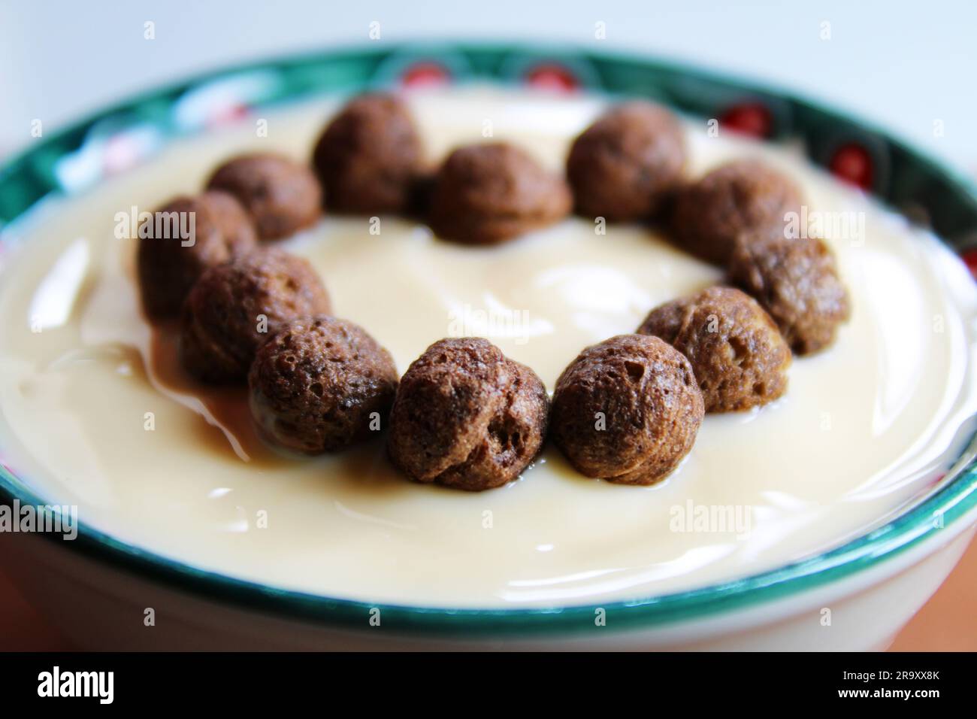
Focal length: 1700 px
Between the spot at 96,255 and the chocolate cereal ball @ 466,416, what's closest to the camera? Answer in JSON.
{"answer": "chocolate cereal ball @ 466,416"}
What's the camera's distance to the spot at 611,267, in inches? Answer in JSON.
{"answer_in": 6.9}
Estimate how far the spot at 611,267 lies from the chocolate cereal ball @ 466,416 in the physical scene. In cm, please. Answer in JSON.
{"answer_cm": 4.1}
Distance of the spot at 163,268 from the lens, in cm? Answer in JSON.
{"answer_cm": 16.4}
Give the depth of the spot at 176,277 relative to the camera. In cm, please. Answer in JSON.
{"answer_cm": 16.4}
